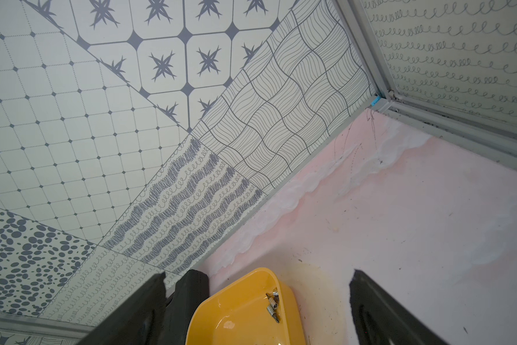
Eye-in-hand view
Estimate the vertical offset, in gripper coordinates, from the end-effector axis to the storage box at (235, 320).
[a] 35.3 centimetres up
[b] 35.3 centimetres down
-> [b]
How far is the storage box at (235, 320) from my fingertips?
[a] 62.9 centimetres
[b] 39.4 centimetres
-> [b]
